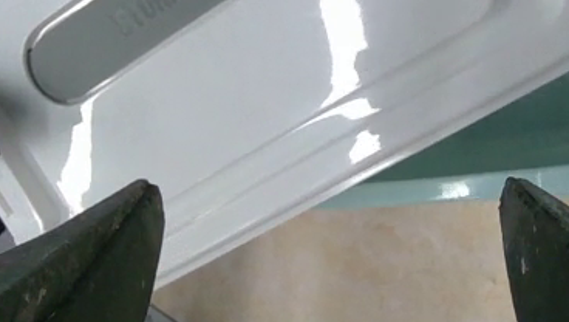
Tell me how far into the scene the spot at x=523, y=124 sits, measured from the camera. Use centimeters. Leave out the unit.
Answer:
40.8
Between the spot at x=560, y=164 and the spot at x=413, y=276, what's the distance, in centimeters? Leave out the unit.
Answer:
25.2
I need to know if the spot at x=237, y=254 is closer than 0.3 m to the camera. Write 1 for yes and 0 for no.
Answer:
0
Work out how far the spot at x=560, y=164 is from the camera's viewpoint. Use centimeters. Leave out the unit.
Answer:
25.7
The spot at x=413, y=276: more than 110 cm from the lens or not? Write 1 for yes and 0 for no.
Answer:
0
